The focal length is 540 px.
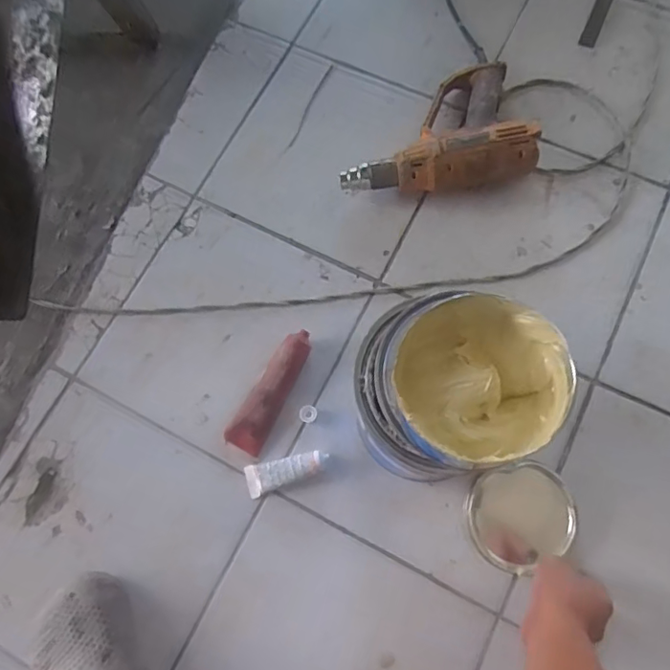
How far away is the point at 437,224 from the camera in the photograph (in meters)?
0.769

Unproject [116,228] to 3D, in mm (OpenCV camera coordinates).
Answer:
(-320, -156, 796)

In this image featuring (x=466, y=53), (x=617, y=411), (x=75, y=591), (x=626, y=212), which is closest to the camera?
(x=75, y=591)

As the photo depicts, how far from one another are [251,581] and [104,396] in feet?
1.000

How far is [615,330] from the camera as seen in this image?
0.710 meters

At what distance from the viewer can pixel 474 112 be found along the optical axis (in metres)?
0.781

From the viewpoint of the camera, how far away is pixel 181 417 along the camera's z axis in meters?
0.706

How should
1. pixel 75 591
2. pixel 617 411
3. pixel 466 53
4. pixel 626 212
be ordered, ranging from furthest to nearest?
pixel 466 53, pixel 626 212, pixel 617 411, pixel 75 591

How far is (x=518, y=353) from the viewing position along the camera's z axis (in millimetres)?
445

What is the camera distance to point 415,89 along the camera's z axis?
2.800 ft

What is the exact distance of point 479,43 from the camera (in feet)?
2.867

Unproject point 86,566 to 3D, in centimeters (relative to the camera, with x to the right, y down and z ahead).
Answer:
(-30.0, 27.9, 65.6)

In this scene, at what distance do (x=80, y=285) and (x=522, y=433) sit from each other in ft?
2.057

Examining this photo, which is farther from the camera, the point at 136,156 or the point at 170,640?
the point at 136,156

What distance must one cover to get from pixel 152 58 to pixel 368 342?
69.0 centimetres

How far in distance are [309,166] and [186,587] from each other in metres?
0.593

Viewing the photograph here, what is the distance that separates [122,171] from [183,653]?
2.164ft

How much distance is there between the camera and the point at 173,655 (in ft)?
2.050

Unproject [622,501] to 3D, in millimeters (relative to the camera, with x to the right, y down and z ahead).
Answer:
(349, 201, 660)

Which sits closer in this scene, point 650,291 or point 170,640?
point 170,640

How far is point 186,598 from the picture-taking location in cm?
63.8

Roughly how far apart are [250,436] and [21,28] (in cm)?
59.8

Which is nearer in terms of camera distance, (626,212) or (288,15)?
(626,212)
